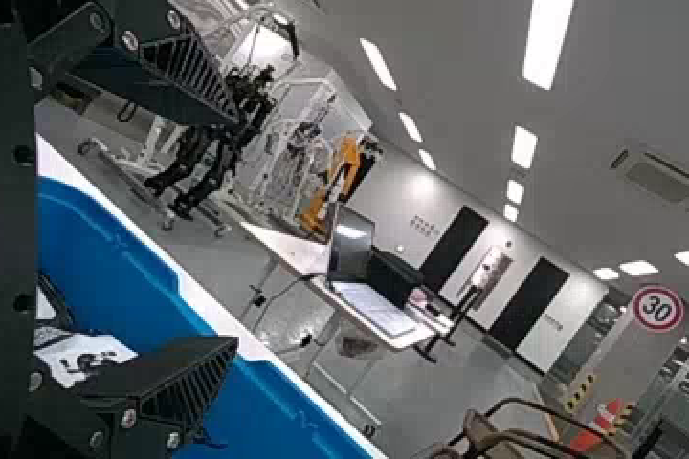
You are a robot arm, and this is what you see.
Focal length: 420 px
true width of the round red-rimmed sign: 50 cm
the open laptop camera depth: 133 cm
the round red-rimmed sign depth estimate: 416 cm
